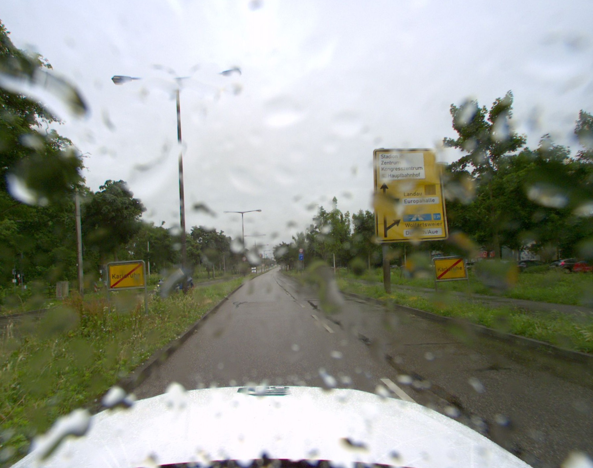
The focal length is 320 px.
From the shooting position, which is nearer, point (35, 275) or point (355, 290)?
point (355, 290)

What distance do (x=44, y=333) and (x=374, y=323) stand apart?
7546 millimetres

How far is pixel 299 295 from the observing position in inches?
1827

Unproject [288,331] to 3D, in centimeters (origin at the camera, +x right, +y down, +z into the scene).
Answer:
(-24, 233, 755)

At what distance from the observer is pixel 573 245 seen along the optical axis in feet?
132

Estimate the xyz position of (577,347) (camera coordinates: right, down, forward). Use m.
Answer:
(4.47, 1.84, 5.57)

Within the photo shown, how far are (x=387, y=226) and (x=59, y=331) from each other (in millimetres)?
13230

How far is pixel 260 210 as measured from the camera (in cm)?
4741

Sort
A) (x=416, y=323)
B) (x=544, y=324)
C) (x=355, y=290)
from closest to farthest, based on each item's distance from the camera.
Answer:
(x=544, y=324)
(x=416, y=323)
(x=355, y=290)

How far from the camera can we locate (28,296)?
1936 cm

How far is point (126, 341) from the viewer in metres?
4.96

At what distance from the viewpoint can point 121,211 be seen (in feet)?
78.3

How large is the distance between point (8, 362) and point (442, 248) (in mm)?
38175

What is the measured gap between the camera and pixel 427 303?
1043 cm

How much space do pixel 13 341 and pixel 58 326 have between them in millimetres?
1553

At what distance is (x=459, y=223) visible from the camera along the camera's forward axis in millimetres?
16152

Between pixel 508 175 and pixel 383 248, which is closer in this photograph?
pixel 508 175

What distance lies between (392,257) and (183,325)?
6775mm

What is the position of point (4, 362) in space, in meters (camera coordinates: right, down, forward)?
(-4.36, 1.88, 4.10)

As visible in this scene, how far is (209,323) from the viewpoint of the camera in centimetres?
870

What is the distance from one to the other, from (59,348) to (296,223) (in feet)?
141

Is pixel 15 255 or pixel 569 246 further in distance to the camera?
pixel 569 246

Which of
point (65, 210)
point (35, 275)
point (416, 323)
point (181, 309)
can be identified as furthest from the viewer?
point (65, 210)
